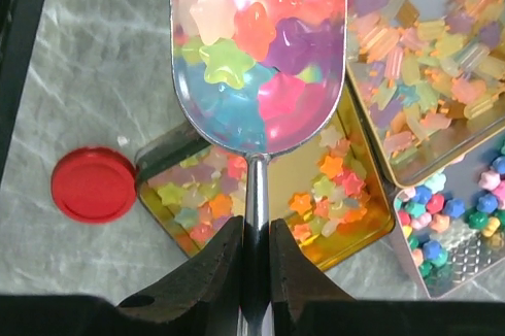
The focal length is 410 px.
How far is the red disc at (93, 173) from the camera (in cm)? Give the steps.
True span ≈ 6.2 cm
Endpoints: (93, 147), (93, 223)
Span in the image = 223 − 147 = 76 px
Distance from the camera = focal length × true span ÷ span in the image = 410 × 6.2 ÷ 76 = 33.4 cm
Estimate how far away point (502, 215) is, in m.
0.47
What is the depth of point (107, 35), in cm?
27.8
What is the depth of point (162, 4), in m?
0.28
